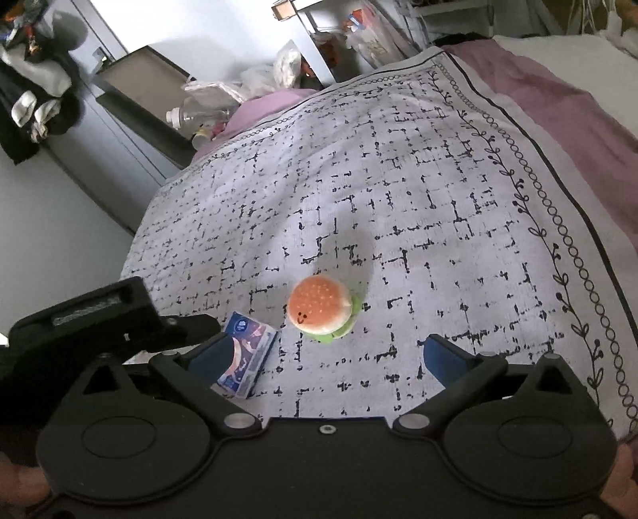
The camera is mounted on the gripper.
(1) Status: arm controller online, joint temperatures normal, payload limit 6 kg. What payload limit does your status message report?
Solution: 6 kg.
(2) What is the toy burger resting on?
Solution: The toy burger is on the patterned bed cover.
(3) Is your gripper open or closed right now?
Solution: It is open.
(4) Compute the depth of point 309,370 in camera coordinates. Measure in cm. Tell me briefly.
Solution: Maybe 23.4 cm.
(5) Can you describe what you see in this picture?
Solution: A toy burger and a small blue and purple packet lie on a bed with a black-and-white patterned cover, with the gripper in front and some clutter behind.
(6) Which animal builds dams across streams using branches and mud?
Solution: Beavers build dams out of branches and mud.
